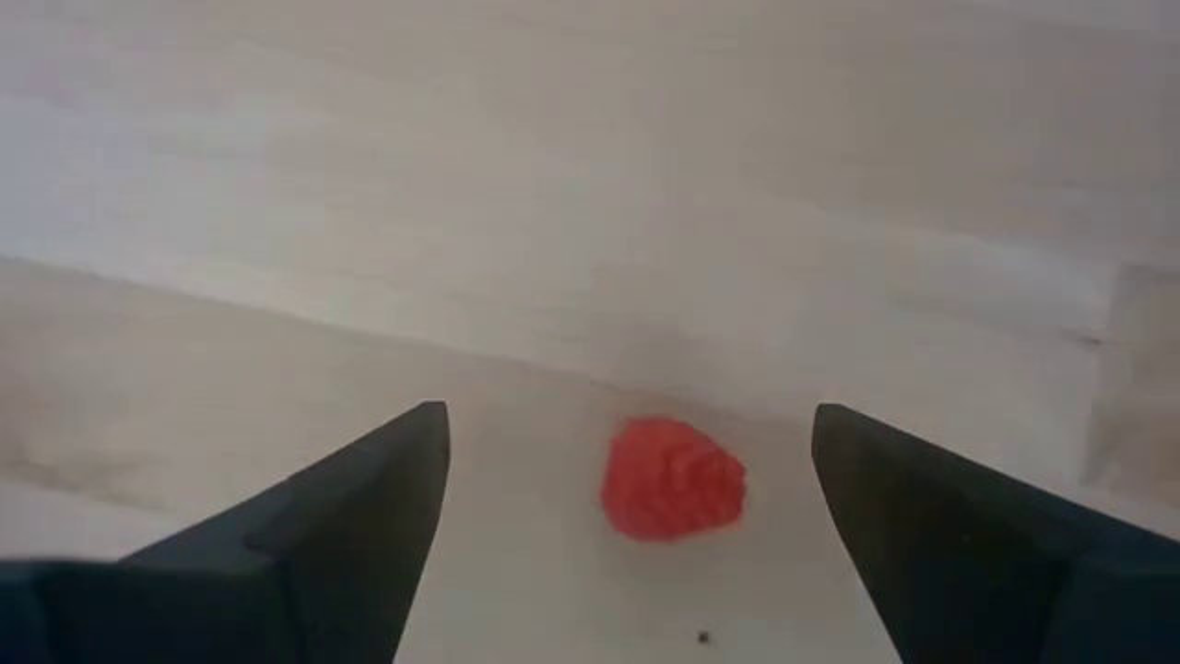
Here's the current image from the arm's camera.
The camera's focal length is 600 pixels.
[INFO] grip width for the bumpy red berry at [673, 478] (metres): 0.031
